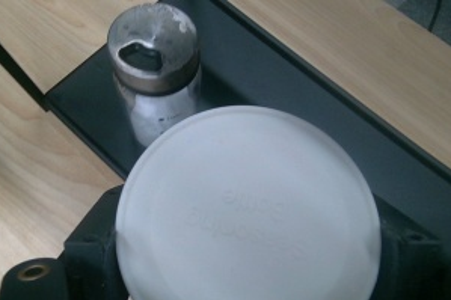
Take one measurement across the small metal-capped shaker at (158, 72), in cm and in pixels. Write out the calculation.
True span ≈ 5.6 cm
Opposite edges: (114, 81), (199, 64)
Apparent span = √((199 − 114)² + (81 − 64)²) = 87 px
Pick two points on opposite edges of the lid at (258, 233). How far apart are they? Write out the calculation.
True span ≈ 6.2 cm
Opposite edges: (116, 233), (379, 233)
Apparent span = 379 − 116 = 263 px
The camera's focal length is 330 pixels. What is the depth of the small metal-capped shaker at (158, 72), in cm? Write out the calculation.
Distance = focal length × true span ÷ apparent span = 330 × 5.6 ÷ 87 = 21.2 cm
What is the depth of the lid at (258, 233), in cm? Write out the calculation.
Distance = focal length × true span ÷ apparent span = 330 × 6.2 ÷ 263 = 7.8 cm
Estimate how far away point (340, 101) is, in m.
0.323
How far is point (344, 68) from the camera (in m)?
0.342
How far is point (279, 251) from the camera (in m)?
0.075
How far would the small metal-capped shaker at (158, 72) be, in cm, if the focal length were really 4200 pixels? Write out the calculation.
Distance = focal length × true span ÷ apparent span = 4200 × 5.6 ÷ 87 = 270.3 cm
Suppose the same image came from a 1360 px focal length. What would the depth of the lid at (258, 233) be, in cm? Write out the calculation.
Distance = focal length × true span ÷ apparent span = 1360 × 6.2 ÷ 263 = 32.1 cm
